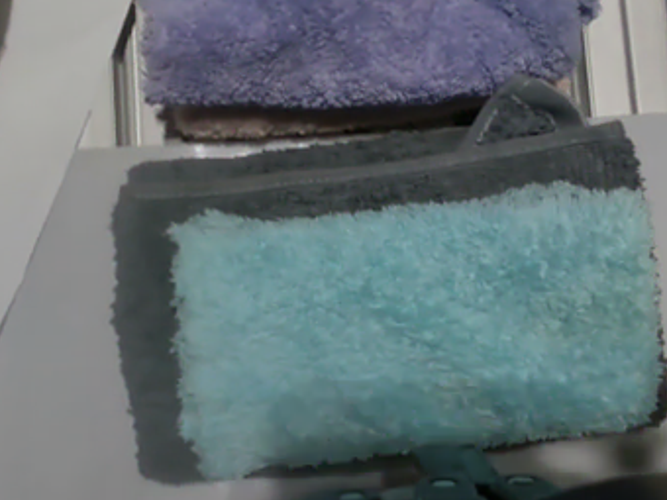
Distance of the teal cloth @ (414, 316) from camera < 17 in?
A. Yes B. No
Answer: A
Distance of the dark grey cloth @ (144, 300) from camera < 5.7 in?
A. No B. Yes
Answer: A
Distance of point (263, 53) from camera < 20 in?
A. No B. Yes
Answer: B
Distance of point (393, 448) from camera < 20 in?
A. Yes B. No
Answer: A
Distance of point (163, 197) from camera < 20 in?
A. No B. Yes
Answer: B
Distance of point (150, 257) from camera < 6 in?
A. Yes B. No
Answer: B
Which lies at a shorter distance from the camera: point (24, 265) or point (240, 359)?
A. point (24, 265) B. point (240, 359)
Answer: B
